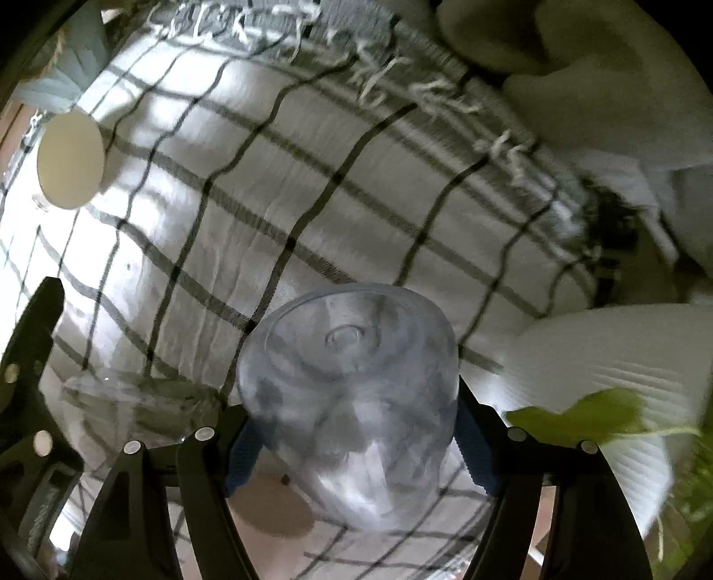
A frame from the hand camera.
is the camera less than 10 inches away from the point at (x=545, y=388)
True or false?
true

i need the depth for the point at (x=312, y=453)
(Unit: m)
0.083 meters

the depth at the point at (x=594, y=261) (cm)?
15.6 centimeters

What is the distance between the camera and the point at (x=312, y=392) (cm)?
8.7 centimeters

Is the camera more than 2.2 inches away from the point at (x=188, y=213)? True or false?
true

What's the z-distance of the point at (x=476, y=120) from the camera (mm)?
142 millimeters

